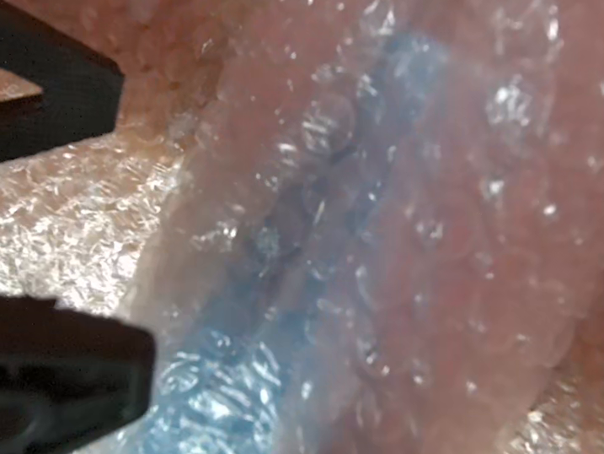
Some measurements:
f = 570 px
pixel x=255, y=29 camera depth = 6.1 inches.
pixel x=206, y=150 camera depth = 6.3 inches.
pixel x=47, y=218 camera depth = 7.0 inches.
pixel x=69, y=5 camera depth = 6.7 inches.
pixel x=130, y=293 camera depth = 6.7 inches.
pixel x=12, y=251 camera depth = 7.2 inches.
